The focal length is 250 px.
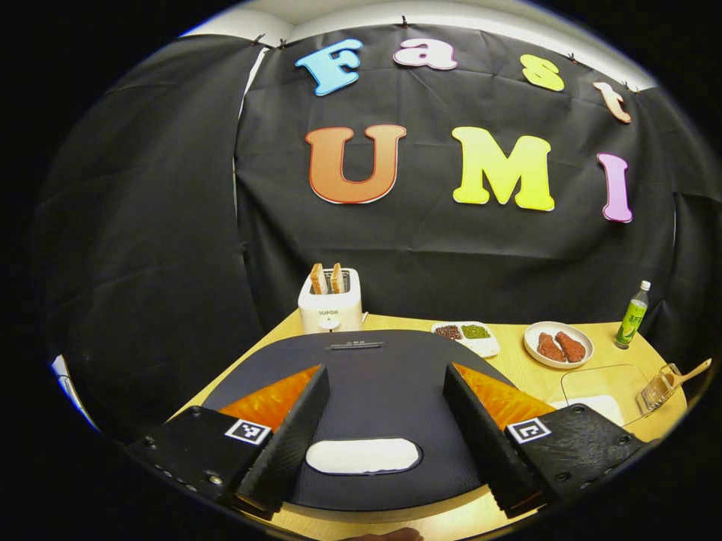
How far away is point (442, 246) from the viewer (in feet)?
2.17

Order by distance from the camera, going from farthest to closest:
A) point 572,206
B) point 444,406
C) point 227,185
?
point 227,185
point 572,206
point 444,406

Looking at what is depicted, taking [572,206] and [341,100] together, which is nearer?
[572,206]

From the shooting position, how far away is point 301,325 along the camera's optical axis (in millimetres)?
633

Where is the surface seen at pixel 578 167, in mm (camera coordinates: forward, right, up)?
(459, 683, 393)

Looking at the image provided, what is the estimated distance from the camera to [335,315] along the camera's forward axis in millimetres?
440

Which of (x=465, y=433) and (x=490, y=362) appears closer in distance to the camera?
(x=465, y=433)

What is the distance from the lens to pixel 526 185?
54.8 centimetres

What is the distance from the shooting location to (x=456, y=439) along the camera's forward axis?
89mm

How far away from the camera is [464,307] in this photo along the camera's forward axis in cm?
69.9

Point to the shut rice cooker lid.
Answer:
[365, 375]

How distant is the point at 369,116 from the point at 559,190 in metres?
0.65

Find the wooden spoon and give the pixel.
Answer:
[702, 367]

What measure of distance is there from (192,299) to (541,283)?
114.0 cm

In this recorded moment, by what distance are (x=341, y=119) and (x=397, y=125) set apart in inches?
7.05

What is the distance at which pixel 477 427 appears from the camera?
0.255 ft

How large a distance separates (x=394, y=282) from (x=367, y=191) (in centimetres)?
31.7

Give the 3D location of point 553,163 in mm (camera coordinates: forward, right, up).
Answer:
(492, 583, 393)

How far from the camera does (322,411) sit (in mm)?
124
